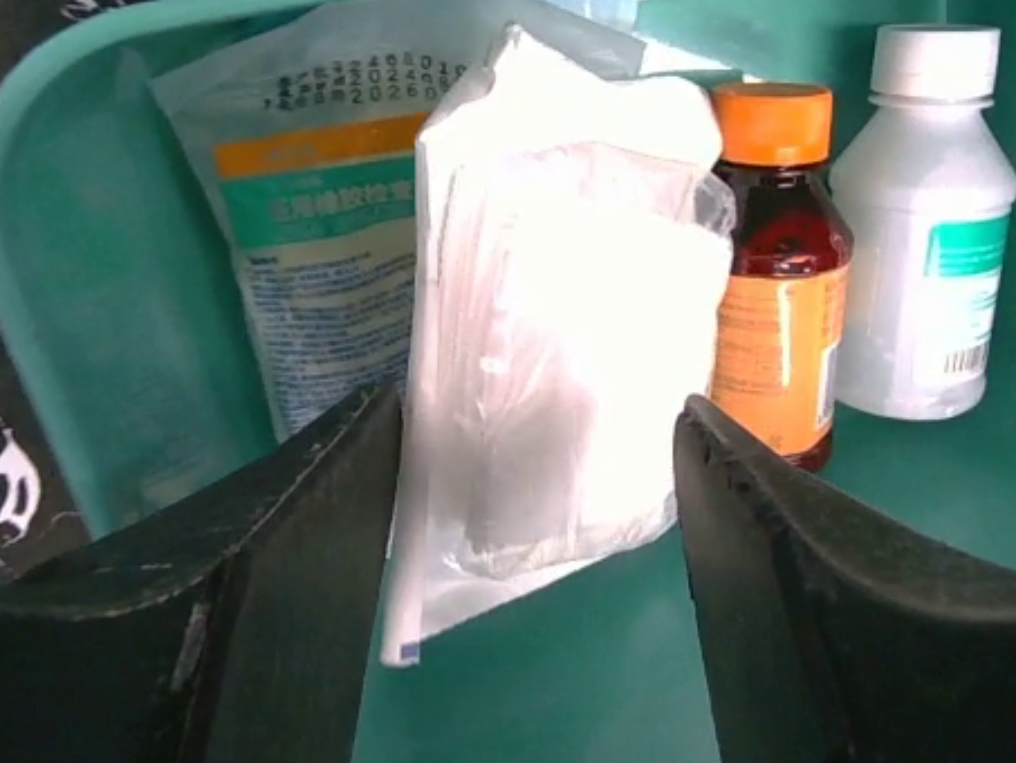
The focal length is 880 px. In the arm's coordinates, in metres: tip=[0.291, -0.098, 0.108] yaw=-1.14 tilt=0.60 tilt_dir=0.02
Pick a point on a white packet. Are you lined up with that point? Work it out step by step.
White packet: at (566, 185)
Where the gripper would land if lowered straight down: (531, 409)
Offset right in the image ≈ 0.007 m
Offset up in the image ≈ 0.037 m
Image right, in the arm's axes = (cos(yaw), sin(yaw)) = (cos(-1.14), sin(-1.14)) = (0.418, -0.909)
Image up, in the arm's axes = (-sin(yaw), cos(yaw)) = (0.909, 0.418)
Move = offset right × image right + offset up × image up = 0.007 × (0.418, -0.909) + 0.037 × (0.909, 0.418) = (0.037, 0.009) m
Target = tip + move = (0.291, -0.098) + (0.037, 0.009) = (0.328, -0.089) m
Distance to move = √(0.037² + 0.009²) = 0.038 m
Lined up (within 0.02 m)? 0.038 ≥ 0.02, so no
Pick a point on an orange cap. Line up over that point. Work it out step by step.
Orange cap: at (774, 124)
Where the gripper would land if lowered straight down: (531, 409)
Offset right in the image ≈ 0.071 m
Offset up in the image ≈ 0.039 m
Image right, in the arm's axes = (cos(yaw), sin(yaw)) = (cos(-1.14), sin(-1.14)) = (0.418, -0.909)
Image up, in the arm's axes = (-sin(yaw), cos(yaw)) = (0.909, 0.418)
Move = offset right × image right + offset up × image up = 0.071 × (0.418, -0.909) + 0.039 × (0.909, 0.418) = (0.065, -0.048) m
Target = tip + move = (0.291, -0.098) + (0.065, -0.048) = (0.356, -0.146) m
Distance to move = √(0.065² + (-0.048)²) = 0.081 m
Lined up to begin with (within 0.02 m)? 0.081 ≥ 0.02, so no
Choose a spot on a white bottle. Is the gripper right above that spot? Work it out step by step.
White bottle: at (925, 185)
Where the gripper would land if lowered straight down: (531, 409)
Offset right in the image ≈ 0.111 m
Offset up in the image ≈ 0.024 m
Image right, in the arm's axes = (cos(yaw), sin(yaw)) = (cos(-1.14), sin(-1.14)) = (0.418, -0.909)
Image up, in the arm's axes = (-sin(yaw), cos(yaw)) = (0.909, 0.418)
Move = offset right × image right + offset up × image up = 0.111 × (0.418, -0.909) + 0.024 × (0.909, 0.418) = (0.068, -0.091) m
Target = tip + move = (0.291, -0.098) + (0.068, -0.091) = (0.359, -0.189) m
Distance to move = √(0.068² + (-0.091)²) = 0.114 m
Lined up (within 0.02 m)? 0.114 ≥ 0.02, so no
